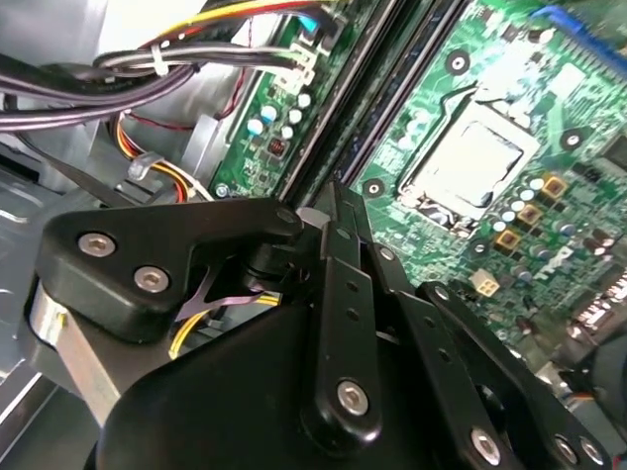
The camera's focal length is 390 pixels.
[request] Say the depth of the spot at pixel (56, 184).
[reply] Approx. 232mm.
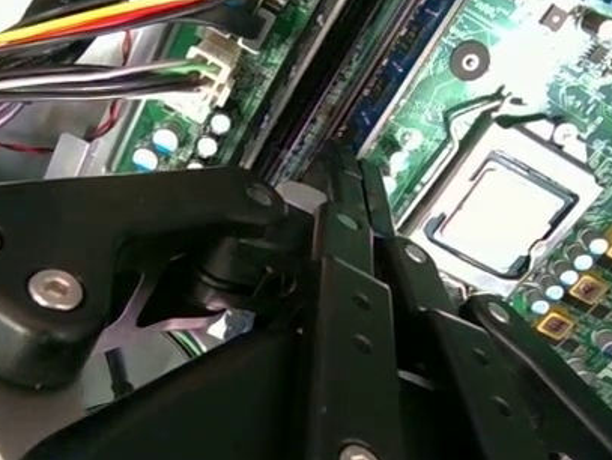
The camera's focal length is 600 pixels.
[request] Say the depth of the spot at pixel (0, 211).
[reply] Approx. 80mm.
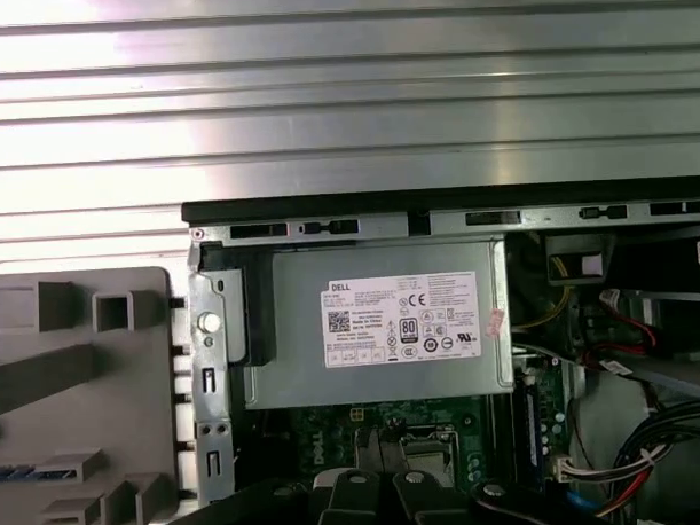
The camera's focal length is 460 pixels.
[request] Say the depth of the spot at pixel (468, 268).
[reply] Approx. 226mm.
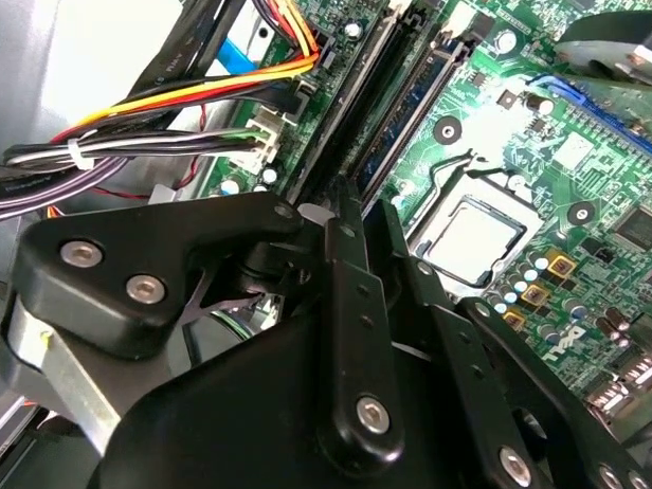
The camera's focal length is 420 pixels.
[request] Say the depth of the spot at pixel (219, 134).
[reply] Approx. 143mm.
